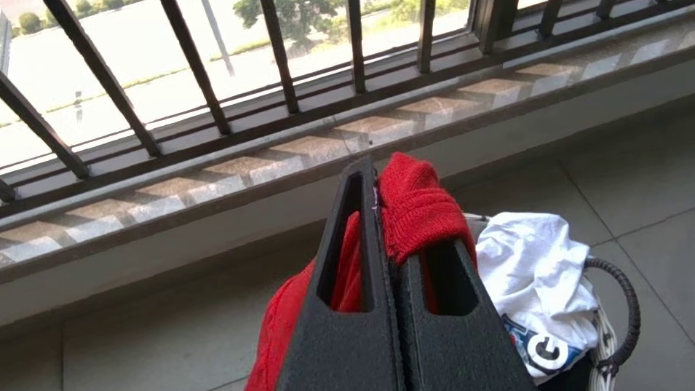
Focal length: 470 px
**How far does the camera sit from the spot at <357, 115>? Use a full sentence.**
Along the camera's viewing axis, the spot at <357, 115> is 37.5 inches out.

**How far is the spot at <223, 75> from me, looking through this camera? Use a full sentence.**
The distance between the lens and the spot at <223, 75> is 32.6 inches.

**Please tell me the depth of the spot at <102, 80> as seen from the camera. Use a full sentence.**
In camera coordinates, the spot at <102, 80> has a depth of 27.7 inches.

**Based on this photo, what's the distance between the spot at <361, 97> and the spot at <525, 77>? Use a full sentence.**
Measured point to point, the spot at <361, 97> and the spot at <525, 77> are 14.7 inches apart.

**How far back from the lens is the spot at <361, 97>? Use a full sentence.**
The spot at <361, 97> has a depth from the camera of 35.3 inches.

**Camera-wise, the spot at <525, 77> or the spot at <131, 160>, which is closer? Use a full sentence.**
From the camera's viewpoint, the closer of the spot at <525, 77> and the spot at <131, 160> is the spot at <131, 160>.

